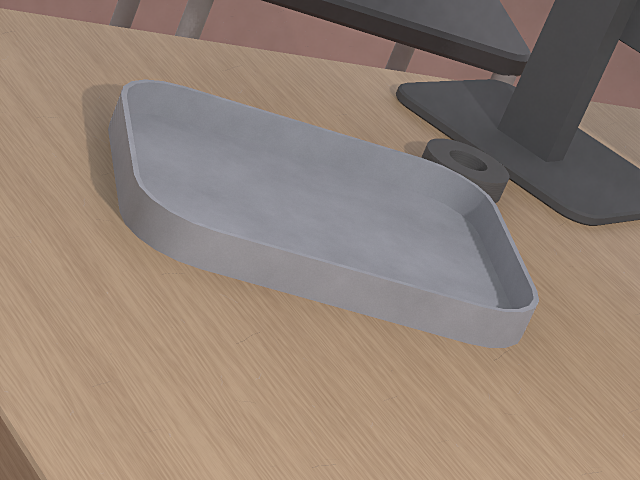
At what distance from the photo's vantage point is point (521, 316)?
4.984ft

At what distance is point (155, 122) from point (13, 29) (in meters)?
0.148

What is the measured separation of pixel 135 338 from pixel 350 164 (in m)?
0.396

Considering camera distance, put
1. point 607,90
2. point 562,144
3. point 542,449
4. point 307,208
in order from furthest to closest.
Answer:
point 607,90, point 562,144, point 307,208, point 542,449

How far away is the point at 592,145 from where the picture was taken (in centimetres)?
194.4

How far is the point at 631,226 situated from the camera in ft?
6.011

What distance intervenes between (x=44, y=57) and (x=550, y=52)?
1.401ft

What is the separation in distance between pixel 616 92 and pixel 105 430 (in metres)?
3.221

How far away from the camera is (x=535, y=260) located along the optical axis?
1688mm

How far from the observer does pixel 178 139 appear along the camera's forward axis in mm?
1627

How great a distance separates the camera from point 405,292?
148.6 centimetres

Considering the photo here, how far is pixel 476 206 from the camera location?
1692 millimetres

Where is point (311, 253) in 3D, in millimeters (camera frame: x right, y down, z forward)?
(-6, 9, 1537)

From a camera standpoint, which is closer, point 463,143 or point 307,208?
point 307,208

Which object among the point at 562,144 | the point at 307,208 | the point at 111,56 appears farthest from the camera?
the point at 562,144

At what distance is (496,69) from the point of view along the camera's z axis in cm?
269.5

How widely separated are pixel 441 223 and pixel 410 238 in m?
0.055

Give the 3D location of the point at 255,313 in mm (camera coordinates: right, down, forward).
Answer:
(-41, 46, 1430)

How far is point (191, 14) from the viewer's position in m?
2.611

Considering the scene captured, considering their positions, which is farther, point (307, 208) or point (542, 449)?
point (307, 208)

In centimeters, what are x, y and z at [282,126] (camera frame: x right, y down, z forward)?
(-2.8, -8.3, 167.3)

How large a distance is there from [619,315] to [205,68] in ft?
1.260

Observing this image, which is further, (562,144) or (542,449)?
(562,144)
